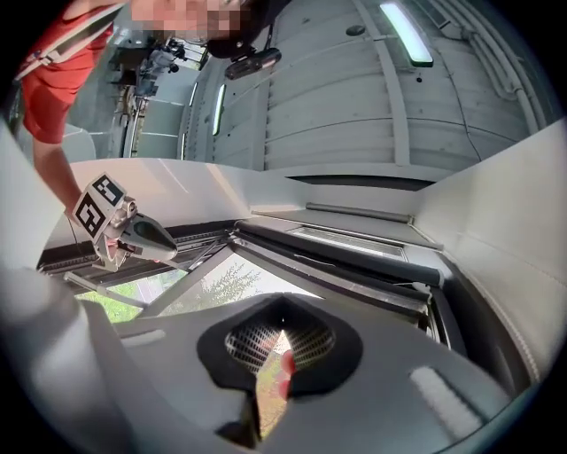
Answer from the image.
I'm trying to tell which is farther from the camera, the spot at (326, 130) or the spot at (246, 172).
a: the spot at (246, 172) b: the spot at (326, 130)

b

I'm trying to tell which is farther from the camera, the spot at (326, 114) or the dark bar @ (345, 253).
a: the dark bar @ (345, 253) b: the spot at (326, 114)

b

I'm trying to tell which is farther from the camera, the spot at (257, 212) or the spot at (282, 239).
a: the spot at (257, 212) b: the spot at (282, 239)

a

